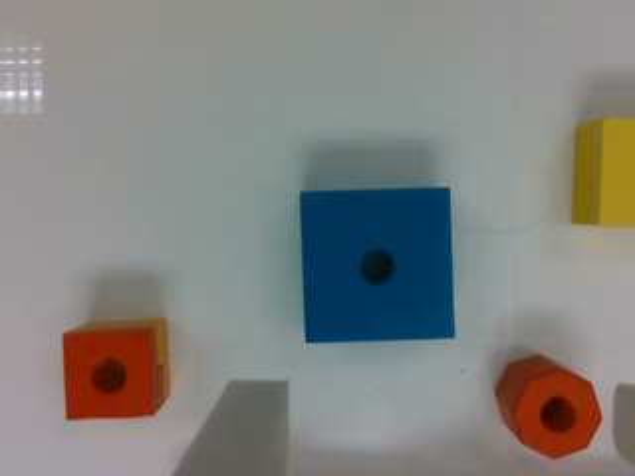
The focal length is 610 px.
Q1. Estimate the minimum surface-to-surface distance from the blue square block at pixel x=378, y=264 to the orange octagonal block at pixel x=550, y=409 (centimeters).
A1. About 3.9 centimetres

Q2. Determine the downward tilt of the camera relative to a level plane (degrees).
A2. About 88 degrees

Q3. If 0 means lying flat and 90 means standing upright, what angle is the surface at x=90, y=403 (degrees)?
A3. About 1 degree

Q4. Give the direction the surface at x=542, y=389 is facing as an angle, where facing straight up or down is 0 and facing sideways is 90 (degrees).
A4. About 1 degree

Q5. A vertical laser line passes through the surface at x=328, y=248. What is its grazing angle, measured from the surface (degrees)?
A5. About 90 degrees

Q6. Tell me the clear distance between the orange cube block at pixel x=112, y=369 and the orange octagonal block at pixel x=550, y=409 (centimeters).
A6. About 16.1 centimetres

